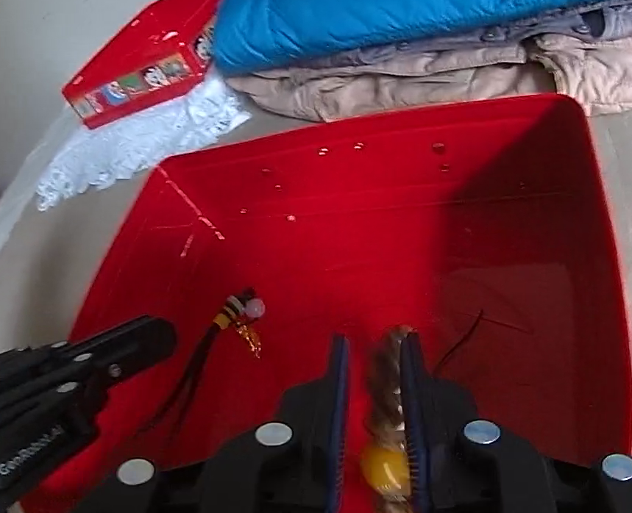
What is the depth value of the spot at pixel (599, 416)? Answer in mm. Tell me briefly.
The depth is 136mm.

Given the spot at pixel (276, 502) and the spot at pixel (593, 375), return the one farther from the camera. Tell me briefly.
Farther: the spot at pixel (593, 375)

Checking: how far is the spot at pixel (477, 359) from my camera right now? Answer in mm. Tell me briefly.
Depth: 189mm.

If you measured from the camera, how much farther would the spot at pixel (217, 259) be than the spot at pixel (489, 447)? Answer in mm. Tell me briefly.
The spot at pixel (217, 259) is farther by 232mm.

If I'm looking through this camera, how far away is the spot at pixel (46, 295)? Answer in mm. Tell me briefly.
Roughly 387mm.

How much is the distance from the spot at pixel (46, 295) to the spot at pixel (593, 375)? Answer in mm. Tell me briefly.
Somewhere around 444mm.

What's the distance between the spot at pixel (489, 447) and the spot at pixel (477, 359)? Answer in mm. Tell me briefly.
Looks like 125mm.

